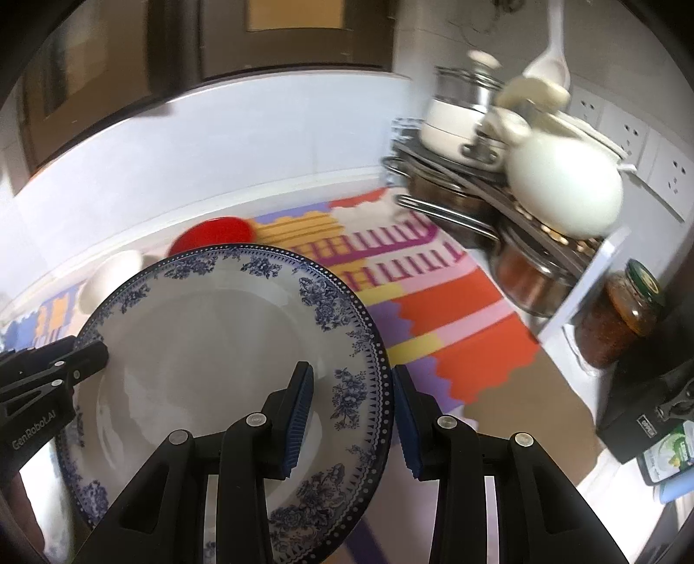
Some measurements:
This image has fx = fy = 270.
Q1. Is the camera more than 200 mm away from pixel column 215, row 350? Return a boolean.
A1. False

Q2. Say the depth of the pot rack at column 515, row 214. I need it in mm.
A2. 250

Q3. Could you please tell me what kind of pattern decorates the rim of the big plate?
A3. Blue floral pattern

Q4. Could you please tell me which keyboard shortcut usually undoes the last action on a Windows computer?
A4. Ctrl+Z

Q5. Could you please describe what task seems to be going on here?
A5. A large plate seems to be being handled with grippers over a kitchen counter.

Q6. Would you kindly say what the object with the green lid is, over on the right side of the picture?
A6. It is a glass jar with dark reddish-brown contents.

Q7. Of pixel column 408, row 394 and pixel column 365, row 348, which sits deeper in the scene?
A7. pixel column 365, row 348

